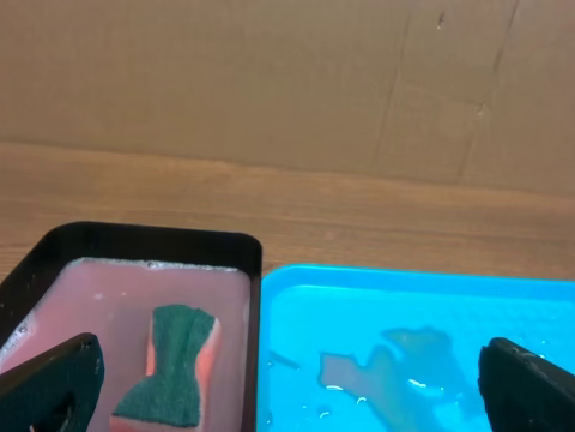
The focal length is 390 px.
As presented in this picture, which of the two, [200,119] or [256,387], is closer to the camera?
[256,387]

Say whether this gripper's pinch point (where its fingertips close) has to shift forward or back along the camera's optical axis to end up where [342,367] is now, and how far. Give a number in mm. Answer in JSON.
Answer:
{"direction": "forward", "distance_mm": 197}

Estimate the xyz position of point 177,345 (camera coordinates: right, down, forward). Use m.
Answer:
(-0.074, 0.087, 0.263)

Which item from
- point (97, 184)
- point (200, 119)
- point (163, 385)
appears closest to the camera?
point (163, 385)

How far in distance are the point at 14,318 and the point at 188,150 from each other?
355 mm

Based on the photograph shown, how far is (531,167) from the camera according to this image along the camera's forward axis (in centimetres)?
61.6

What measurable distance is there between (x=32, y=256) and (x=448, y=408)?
339mm

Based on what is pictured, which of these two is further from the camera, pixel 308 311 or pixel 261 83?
pixel 261 83

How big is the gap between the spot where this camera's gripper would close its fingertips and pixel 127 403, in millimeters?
175

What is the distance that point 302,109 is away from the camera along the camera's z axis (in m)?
0.569

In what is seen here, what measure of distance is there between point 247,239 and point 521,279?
0.280m

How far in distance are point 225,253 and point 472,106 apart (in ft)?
1.431

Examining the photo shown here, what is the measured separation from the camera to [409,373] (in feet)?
0.964

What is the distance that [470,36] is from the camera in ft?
1.731

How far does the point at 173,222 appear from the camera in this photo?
0.446 meters

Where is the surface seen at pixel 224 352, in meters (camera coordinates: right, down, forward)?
(-0.047, 0.102, 0.292)

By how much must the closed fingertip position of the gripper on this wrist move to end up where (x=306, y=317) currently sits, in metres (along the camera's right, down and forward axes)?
(0.016, 0.053, 0.239)

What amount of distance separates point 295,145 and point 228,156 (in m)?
0.104

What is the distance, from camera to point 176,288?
1.136 ft

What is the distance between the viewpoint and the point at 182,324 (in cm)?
27.6

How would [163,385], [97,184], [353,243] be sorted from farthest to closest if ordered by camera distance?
[97,184] > [353,243] > [163,385]

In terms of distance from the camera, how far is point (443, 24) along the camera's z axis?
0.520 metres

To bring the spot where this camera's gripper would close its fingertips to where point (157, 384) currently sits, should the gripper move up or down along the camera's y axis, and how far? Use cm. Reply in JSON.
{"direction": "down", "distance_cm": 6.8}

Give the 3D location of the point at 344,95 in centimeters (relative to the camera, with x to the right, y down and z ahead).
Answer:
(8.2, -17.4, 56.1)

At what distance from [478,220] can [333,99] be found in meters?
0.264

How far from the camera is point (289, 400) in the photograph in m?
0.265

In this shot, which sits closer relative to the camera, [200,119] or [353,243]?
[353,243]
